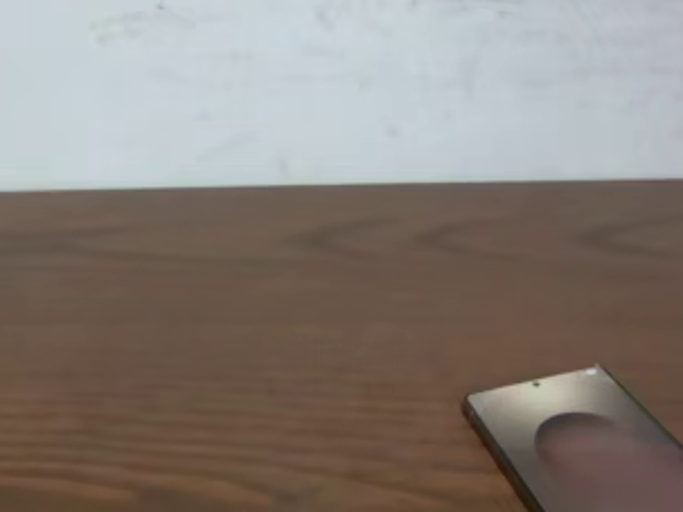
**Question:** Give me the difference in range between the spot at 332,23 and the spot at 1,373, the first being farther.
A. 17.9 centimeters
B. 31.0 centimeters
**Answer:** A.

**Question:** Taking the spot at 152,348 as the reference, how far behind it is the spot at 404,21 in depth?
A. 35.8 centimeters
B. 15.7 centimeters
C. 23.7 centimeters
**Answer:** B.

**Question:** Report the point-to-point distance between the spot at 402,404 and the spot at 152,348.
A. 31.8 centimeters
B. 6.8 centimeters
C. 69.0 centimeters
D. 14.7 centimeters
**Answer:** D.

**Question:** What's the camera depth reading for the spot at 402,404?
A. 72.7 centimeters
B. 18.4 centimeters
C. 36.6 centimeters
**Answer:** C.

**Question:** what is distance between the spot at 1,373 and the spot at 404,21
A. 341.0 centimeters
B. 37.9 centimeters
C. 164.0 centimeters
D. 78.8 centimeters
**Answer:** B.

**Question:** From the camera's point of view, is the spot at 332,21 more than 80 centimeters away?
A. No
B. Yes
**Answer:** A.

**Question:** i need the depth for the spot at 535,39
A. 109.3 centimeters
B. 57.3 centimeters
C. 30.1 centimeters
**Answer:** B.

